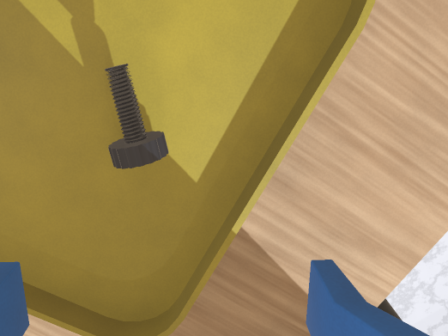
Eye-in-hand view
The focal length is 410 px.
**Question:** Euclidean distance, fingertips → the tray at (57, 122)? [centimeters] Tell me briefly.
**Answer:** The separation between the fingertips and the tray at (57, 122) measures 9.8 centimeters.

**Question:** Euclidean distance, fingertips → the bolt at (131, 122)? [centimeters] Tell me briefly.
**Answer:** The separation between the fingertips and the bolt at (131, 122) measures 7.3 centimeters.

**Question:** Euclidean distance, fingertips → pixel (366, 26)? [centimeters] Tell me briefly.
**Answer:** The separation between the fingertips and pixel (366, 26) measures 13.6 centimeters.

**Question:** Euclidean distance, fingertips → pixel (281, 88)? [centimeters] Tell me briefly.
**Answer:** The separation between the fingertips and pixel (281, 88) measures 10.3 centimeters.

